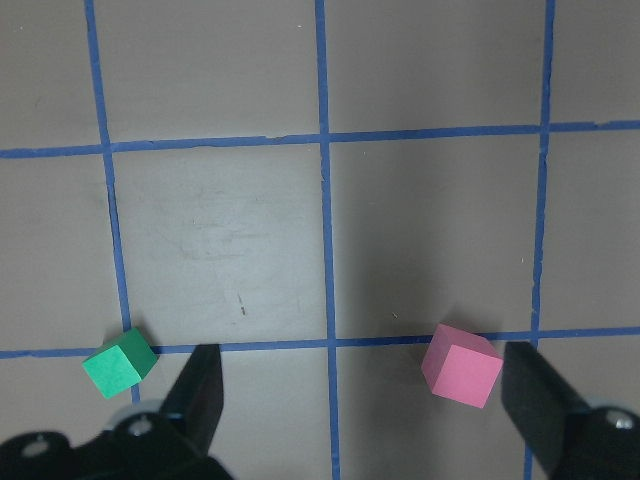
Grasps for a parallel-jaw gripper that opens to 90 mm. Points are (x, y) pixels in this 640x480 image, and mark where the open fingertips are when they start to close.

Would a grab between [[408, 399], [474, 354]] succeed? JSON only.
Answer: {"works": false, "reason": "finger_hits_object"}

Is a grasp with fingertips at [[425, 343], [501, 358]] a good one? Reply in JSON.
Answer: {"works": true}

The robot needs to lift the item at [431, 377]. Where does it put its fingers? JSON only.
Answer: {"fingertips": [[422, 379], [493, 340]]}

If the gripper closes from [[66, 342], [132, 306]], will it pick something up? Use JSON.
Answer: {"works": false, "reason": "misses"}

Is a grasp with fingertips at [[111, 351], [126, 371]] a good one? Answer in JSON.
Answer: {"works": false, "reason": "too_narrow"}

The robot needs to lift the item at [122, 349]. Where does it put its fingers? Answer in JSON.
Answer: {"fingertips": [[102, 327], [145, 388]]}

